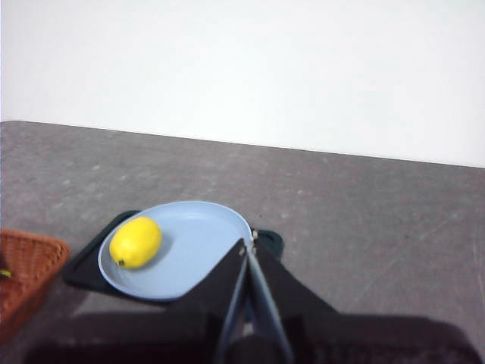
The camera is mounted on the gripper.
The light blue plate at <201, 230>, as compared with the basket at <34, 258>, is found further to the right in the image.
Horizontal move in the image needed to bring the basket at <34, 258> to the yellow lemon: right.
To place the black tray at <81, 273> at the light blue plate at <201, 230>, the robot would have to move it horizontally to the right in the image.
